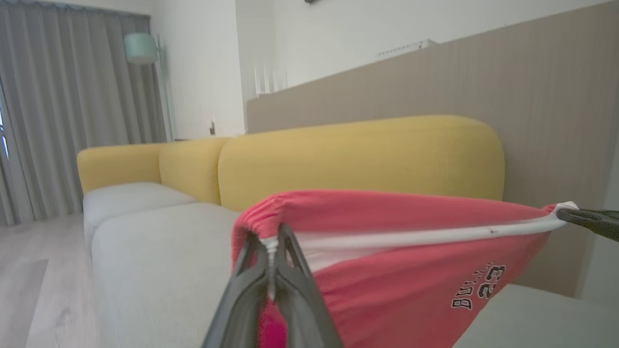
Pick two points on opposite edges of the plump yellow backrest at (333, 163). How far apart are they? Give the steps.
True size: about 109.3 cm
Endpoints: (218, 168), (503, 156)
Size in the image = sqrt((503 - 218)^2 + (168 - 156)^2) = 285 px
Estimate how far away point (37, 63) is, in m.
2.457
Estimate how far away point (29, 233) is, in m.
2.202
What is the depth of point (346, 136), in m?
0.758
